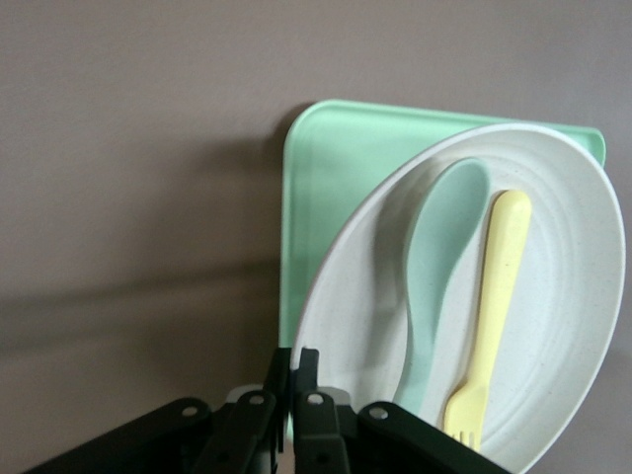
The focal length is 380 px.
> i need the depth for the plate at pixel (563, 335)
19.6 cm.
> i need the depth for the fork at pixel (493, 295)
17.2 cm.
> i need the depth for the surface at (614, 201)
16.2 cm.
